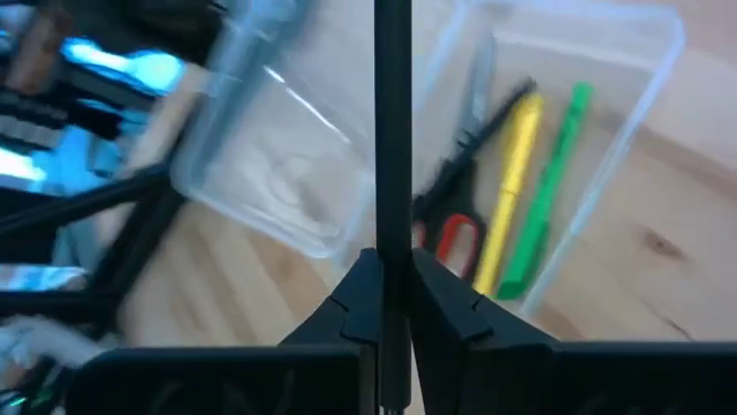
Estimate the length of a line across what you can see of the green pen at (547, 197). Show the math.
True size ≈ 13.3 cm
Opposite edges: (509, 299), (590, 87)
Size in the image = √((590 - 509)² + (299 - 87)²) = 227 px
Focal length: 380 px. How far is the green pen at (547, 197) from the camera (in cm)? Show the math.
Depth = focal length × true size / size in the image = 380 × 13.3 / 227 = 22.3 cm
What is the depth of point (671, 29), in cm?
20.5
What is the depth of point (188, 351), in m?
0.03
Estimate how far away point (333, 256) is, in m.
0.31
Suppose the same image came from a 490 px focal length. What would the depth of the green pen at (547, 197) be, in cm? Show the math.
Depth = focal length × true size / size in the image = 490 × 13.3 / 227 = 28.7 cm
